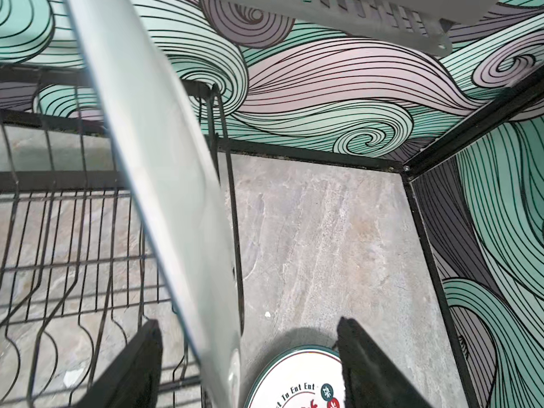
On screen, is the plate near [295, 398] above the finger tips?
no

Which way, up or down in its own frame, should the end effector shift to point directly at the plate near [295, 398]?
down

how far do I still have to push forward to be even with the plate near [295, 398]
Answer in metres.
approx. 0.152 m

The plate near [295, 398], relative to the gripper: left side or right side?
right

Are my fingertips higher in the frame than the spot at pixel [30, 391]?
yes

